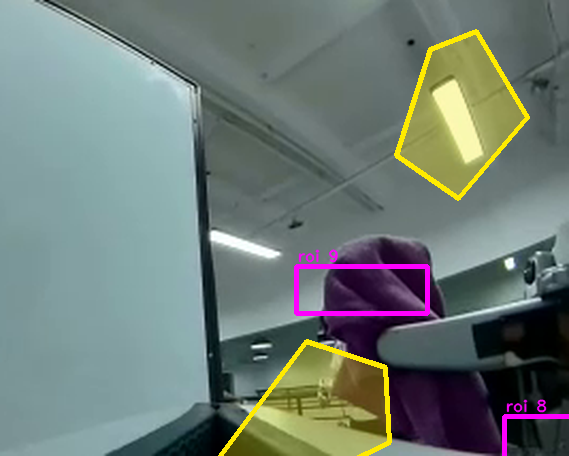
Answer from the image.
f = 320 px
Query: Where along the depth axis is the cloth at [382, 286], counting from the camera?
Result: 0.217 meters
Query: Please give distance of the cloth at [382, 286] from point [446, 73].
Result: 3.238 meters
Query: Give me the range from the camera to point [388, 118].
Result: 3.198 meters
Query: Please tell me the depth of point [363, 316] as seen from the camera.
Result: 0.206 meters
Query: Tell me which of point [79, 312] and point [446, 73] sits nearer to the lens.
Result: point [79, 312]
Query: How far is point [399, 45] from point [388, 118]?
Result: 0.841 meters
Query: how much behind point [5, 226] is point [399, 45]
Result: 2.229 meters
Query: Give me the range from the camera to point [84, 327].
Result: 0.242 meters
